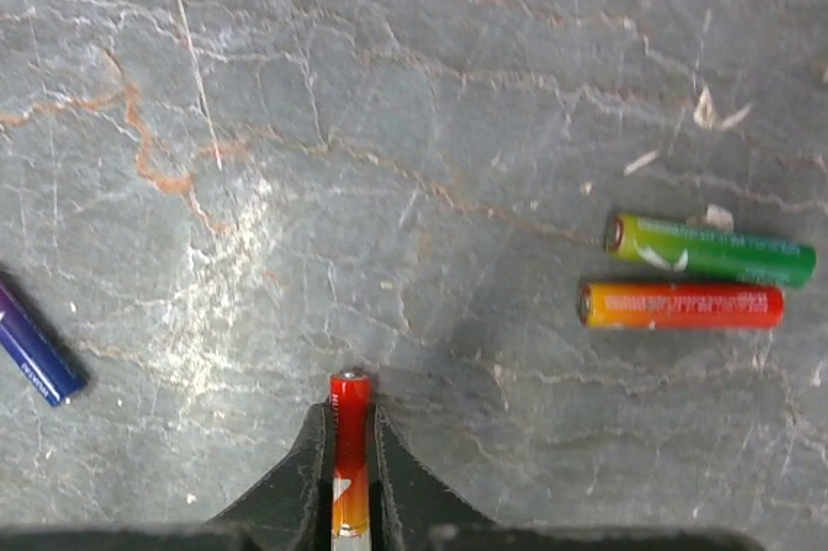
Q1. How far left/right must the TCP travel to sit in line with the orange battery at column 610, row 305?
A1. Right 6.1cm.

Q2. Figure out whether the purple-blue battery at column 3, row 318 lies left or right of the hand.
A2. Left.

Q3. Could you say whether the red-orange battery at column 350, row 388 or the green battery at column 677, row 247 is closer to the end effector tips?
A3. The red-orange battery.

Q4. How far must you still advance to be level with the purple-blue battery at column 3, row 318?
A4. 2.2cm.

